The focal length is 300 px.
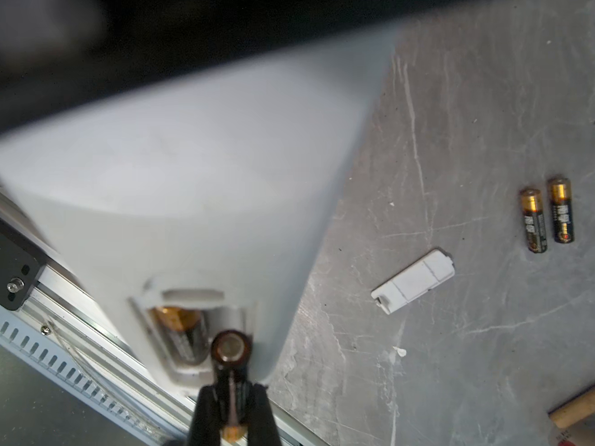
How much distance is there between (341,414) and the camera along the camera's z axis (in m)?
0.308

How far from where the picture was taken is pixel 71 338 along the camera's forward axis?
0.870ft

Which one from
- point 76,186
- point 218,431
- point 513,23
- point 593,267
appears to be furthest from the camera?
point 593,267

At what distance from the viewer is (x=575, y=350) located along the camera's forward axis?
0.961ft

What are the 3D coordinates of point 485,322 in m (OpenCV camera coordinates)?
(0.149, 0.076, 0.280)

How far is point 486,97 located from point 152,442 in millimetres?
422

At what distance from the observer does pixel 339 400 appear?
0.301 metres

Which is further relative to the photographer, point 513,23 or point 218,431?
point 513,23

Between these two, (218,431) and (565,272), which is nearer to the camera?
(218,431)

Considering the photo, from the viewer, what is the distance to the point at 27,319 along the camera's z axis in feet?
0.835

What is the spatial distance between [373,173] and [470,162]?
0.064 meters

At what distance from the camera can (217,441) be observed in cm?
6.9

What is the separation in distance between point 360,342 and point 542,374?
0.503 feet

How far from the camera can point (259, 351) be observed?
0.078 m

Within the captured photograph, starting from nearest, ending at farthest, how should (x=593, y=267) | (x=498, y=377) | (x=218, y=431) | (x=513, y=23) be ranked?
(x=218, y=431) < (x=513, y=23) < (x=593, y=267) < (x=498, y=377)

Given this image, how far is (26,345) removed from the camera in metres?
0.264

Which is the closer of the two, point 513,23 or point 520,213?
point 513,23

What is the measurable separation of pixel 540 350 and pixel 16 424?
0.535 meters

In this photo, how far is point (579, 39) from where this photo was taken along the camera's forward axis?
21.8 centimetres

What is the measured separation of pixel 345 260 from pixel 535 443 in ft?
0.832

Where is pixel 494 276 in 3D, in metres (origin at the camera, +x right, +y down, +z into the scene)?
(0.148, 0.039, 0.266)

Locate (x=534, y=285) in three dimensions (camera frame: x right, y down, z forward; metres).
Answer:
(0.177, 0.045, 0.271)

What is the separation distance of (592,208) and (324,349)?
21.4 cm
